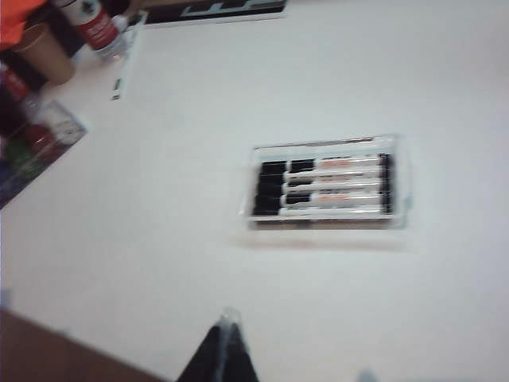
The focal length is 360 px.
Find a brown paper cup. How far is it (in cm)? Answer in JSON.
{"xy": [37, 47], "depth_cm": 65.5}
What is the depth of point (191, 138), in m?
0.52
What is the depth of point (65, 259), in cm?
46.9
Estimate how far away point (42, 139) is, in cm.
57.4
